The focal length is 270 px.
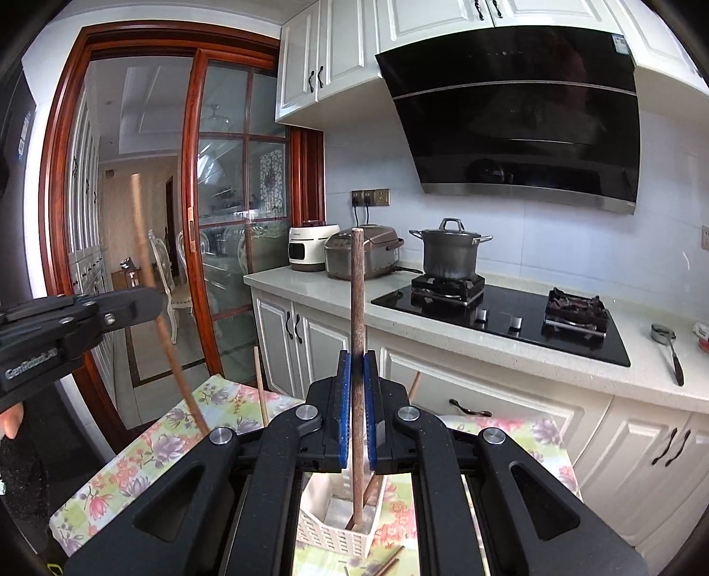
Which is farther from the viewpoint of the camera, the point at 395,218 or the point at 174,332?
the point at 174,332

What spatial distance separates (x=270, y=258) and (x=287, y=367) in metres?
0.70

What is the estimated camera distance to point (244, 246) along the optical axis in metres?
1.47

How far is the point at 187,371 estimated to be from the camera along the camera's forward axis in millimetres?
1838

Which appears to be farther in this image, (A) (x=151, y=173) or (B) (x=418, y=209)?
(A) (x=151, y=173)

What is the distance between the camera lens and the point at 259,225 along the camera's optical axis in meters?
1.52

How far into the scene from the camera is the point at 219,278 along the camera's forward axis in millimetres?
1379

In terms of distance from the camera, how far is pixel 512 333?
0.61 m

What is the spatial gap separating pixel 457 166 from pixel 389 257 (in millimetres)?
494

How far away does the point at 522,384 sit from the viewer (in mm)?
542

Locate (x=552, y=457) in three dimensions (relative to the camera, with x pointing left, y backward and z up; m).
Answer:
(-0.354, -0.329, -0.297)

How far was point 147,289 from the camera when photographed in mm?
121

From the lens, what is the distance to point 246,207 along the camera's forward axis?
1.42m

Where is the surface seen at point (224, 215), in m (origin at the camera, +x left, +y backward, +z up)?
(0.718, -1.324, 0.422)

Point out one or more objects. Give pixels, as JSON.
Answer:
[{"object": "basket", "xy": [337, 539]}]

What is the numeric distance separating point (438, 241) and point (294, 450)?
85.7cm

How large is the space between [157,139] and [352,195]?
4.23 metres

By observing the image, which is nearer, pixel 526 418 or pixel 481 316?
pixel 526 418
